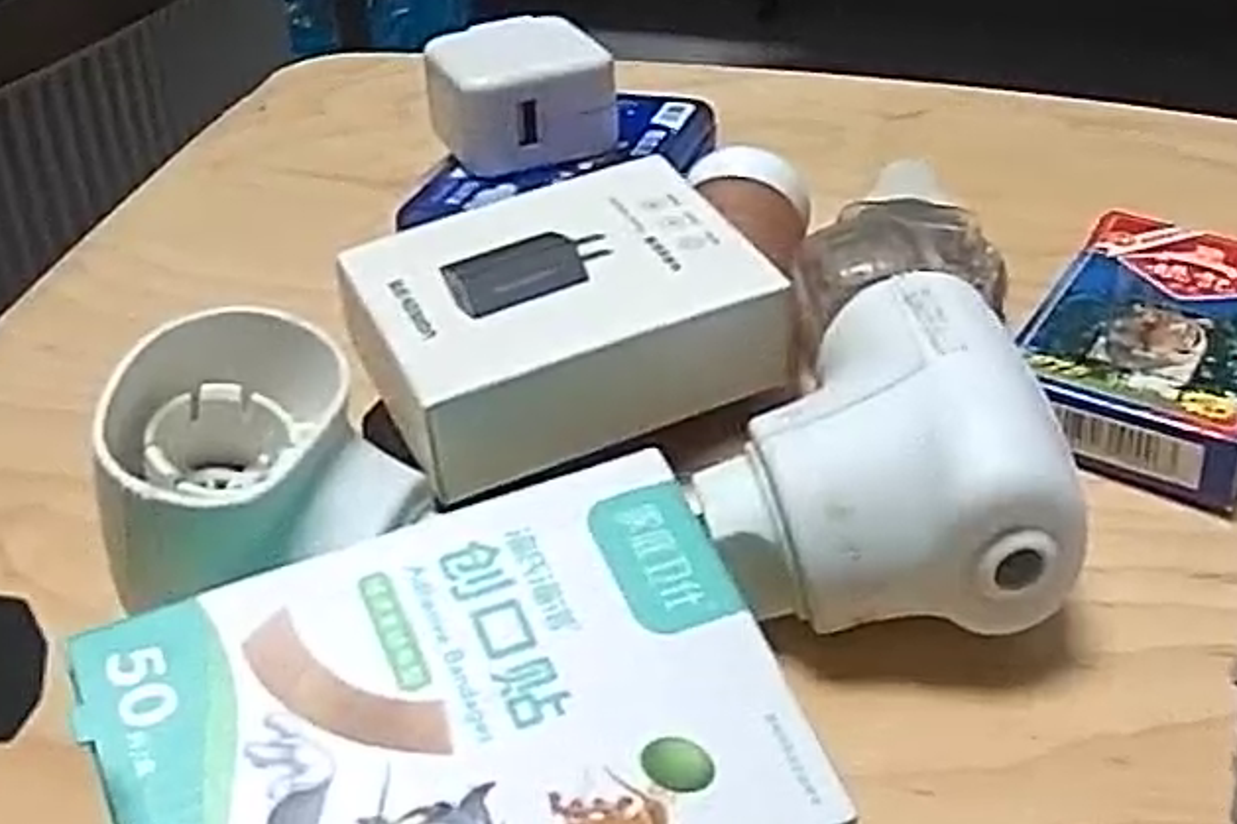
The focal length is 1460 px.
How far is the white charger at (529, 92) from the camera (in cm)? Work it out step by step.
Real size ≈ 4.5 cm
Endpoints: (430, 113), (613, 76)
Size in the image = √((613 − 430)² + (113 − 76)²) = 187 px
Depth = focal length × real size / size in the image = 1460 × 4.5 / 187 = 35.1 cm
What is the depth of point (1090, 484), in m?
0.293
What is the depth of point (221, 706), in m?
0.189
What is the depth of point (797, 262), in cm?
32.7
